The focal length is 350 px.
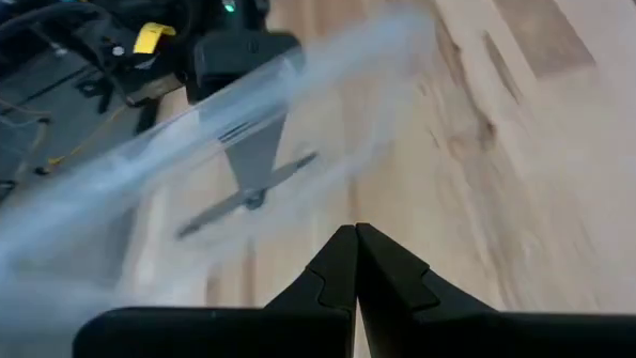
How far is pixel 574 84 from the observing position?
0.29m

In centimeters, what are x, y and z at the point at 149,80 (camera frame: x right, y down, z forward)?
(-10.7, -6.3, 21.8)

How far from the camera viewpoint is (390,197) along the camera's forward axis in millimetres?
318

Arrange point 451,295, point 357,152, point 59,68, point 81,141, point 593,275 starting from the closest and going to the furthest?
point 451,295, point 593,275, point 357,152, point 81,141, point 59,68

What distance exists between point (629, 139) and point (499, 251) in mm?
126

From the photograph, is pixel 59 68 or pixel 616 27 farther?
pixel 59 68

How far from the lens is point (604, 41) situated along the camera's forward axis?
299 millimetres

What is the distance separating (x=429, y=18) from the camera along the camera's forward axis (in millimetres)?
401

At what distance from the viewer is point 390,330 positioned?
2.63 inches

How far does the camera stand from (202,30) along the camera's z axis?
22.4cm

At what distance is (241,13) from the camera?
22.4cm

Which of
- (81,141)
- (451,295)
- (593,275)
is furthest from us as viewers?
(81,141)

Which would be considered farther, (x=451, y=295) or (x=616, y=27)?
(x=616, y=27)

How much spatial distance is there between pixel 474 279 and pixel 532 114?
151 mm

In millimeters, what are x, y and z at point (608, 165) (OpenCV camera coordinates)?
(214, -10, 255)

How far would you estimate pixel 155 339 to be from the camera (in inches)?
1.39

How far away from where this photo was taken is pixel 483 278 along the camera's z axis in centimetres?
25.5

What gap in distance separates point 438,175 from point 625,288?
0.471 feet

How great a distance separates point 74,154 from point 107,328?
3.04 m

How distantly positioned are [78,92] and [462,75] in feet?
11.78

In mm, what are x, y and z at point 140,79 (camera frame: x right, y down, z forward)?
(-112, -63, 216)

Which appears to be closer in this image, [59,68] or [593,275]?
[593,275]

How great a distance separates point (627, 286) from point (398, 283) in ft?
0.79
